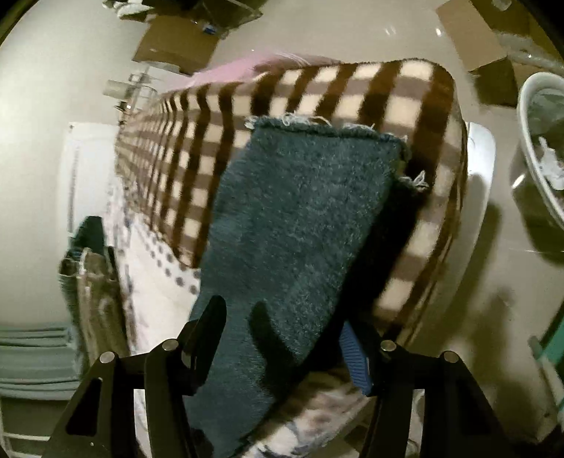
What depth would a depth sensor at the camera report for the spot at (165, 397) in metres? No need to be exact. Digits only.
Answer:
0.04
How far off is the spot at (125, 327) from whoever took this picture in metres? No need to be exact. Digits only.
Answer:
0.48
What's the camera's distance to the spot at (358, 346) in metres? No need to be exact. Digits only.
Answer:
0.07
